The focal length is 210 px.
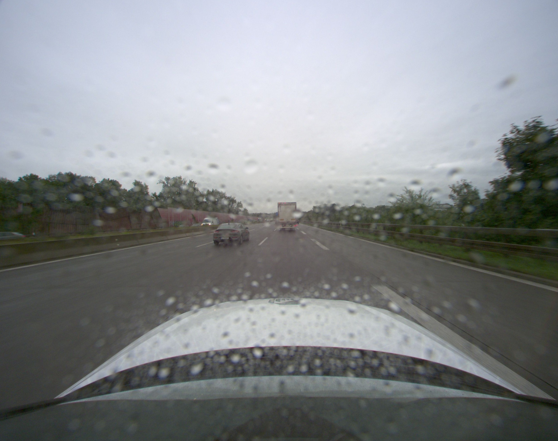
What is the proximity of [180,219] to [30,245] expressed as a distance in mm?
57705

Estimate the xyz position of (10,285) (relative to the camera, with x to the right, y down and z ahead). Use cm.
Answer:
(-697, 167, 535)

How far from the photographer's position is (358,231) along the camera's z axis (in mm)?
19635

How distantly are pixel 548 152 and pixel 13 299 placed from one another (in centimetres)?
1733

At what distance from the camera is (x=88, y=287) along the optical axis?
500 centimetres

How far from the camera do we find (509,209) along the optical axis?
10120 millimetres

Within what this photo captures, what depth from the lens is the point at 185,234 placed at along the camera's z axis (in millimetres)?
21346

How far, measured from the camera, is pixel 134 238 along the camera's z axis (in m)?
14.3

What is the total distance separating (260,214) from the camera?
91.1ft

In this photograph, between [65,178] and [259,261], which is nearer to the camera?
[259,261]

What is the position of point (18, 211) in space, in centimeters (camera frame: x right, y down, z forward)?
(-3139, -93, 2476)

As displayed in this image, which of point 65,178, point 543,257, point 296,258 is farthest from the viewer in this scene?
point 65,178

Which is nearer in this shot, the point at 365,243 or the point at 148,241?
the point at 365,243

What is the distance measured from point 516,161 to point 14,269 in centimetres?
2053

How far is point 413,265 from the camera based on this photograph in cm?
668

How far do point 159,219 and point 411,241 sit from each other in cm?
5628

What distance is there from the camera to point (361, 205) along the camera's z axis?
35.7 m

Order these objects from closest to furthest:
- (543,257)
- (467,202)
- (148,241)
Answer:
(543,257) < (467,202) < (148,241)

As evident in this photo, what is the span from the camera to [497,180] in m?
11.0

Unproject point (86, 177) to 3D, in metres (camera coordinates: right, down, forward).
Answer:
(-70.32, -14.60, 74.88)

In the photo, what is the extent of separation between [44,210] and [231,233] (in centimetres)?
3211

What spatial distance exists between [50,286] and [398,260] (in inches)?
400
